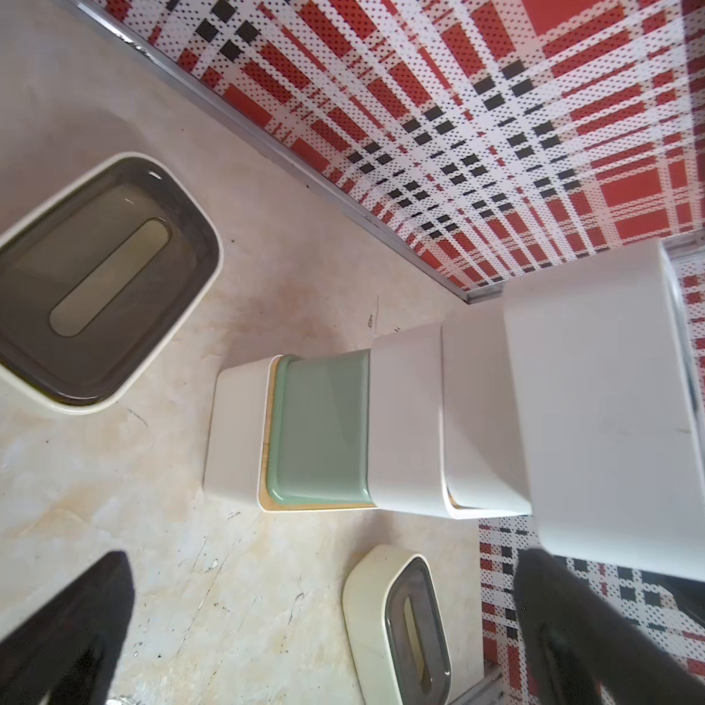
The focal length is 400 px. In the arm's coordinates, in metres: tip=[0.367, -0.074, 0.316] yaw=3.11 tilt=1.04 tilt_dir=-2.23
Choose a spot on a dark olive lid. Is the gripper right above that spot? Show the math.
Dark olive lid: pixel (72, 302)
Where the gripper would land: (38, 511)
Gap right in the image ≈ -0.017 m (measured parallel to the ground, though from here the point appears right of the landing spot)
Gap up in the image ≈ 0.135 m
Image right, in the arm's axes = (cos(yaw), sin(yaw)) = (cos(3.11), sin(3.11)) = (-1.000, 0.032)
Image up, in the arm's axes = (-sin(yaw), cos(yaw)) = (-0.032, -1.000)
Move = gap right * image right + gap up * image up = -0.017 * (-1.000, 0.032) + 0.135 * (-0.032, -1.000) = (0.013, -0.136) m
Goal = tip + move = (0.367, -0.074) + (0.013, -0.136) = (0.380, -0.210) m
Distance to move = sqrt(0.013^2 + (-0.136)^2) = 0.137 m
Lined up (within 0.02 m)? 0.137 >= 0.02, so no
